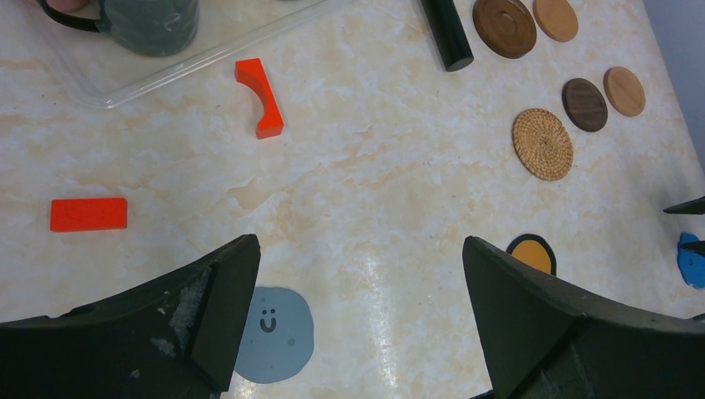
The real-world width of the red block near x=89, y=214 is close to 1 in.
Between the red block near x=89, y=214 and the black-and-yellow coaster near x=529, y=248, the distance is 19 in.
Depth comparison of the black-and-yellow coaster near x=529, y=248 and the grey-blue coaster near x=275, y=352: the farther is the black-and-yellow coaster.
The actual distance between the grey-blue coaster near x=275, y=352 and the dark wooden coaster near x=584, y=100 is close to 22 in.
